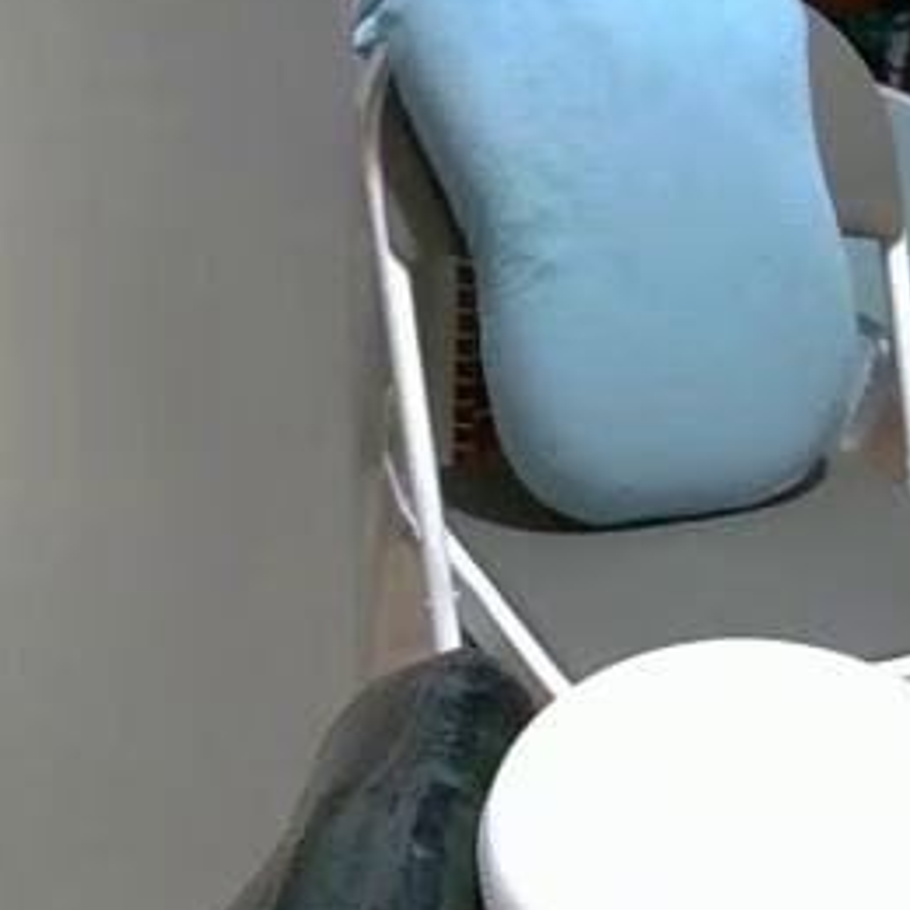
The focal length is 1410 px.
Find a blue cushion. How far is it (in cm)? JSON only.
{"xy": [586, 15], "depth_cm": 91.5}
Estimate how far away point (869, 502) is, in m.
1.05
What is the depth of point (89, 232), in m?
0.46
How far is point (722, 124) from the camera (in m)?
0.95
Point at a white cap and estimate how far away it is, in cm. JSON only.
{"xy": [764, 866], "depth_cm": 6.8}
